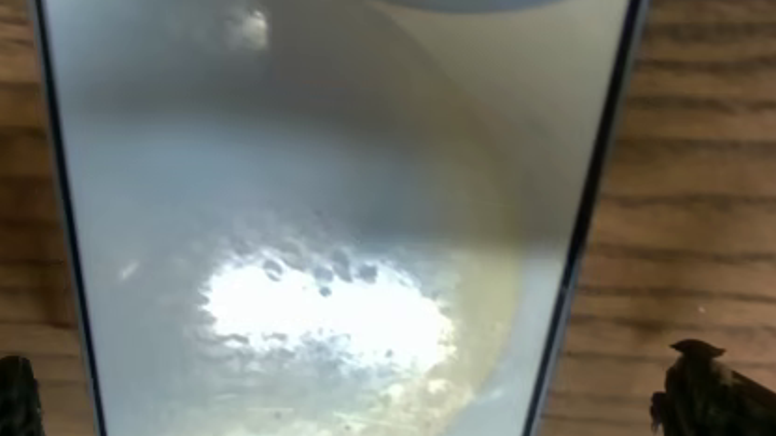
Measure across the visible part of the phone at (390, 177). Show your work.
Physical size: about 8.1 cm
Endpoints: (58, 177), (597, 177)
Apparent size = 597 - 58 = 539 px
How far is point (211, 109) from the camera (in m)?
0.08
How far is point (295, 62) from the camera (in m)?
0.08
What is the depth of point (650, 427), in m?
0.11
